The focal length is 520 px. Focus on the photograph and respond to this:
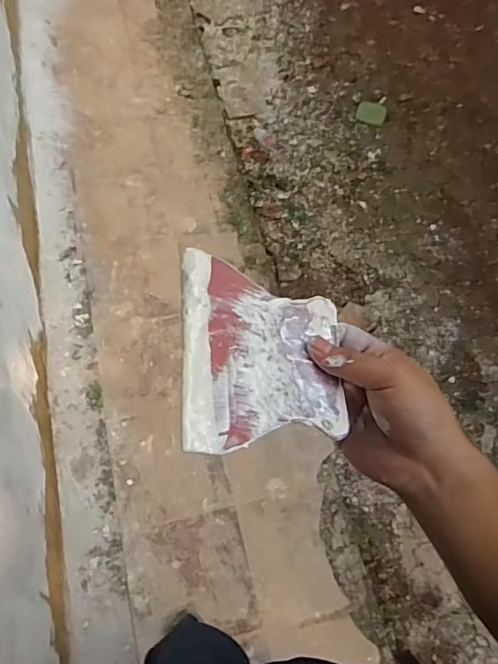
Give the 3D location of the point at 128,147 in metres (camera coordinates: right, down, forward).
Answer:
(-0.443, -0.677, 1.958)

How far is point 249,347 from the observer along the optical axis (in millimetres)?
302

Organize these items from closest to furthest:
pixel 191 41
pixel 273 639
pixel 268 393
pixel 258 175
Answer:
pixel 268 393 → pixel 273 639 → pixel 258 175 → pixel 191 41

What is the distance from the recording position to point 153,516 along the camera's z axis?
4.351ft

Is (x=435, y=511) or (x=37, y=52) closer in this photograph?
(x=435, y=511)

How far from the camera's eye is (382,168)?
2.148 metres

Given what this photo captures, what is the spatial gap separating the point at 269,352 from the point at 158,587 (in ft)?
3.826

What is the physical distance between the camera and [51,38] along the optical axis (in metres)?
2.195

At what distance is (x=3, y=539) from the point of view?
0.937 m

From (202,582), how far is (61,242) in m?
1.131

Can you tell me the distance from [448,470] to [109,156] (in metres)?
1.902

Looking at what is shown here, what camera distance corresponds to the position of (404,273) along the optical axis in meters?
1.885

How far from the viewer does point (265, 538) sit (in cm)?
132.7

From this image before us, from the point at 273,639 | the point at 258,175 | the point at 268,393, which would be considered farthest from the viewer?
the point at 258,175

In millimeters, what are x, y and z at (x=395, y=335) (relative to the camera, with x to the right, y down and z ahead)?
(503, 15, 1767)

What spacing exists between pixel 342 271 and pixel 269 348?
163.0 cm

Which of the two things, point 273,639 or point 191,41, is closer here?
point 273,639

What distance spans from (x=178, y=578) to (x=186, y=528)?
120mm

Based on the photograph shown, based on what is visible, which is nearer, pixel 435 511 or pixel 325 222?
pixel 435 511

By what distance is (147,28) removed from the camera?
2.309m

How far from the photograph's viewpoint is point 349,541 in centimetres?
135.9

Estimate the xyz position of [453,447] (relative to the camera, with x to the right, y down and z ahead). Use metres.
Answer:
(0.117, 0.066, 0.290)

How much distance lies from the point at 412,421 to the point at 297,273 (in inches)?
63.58
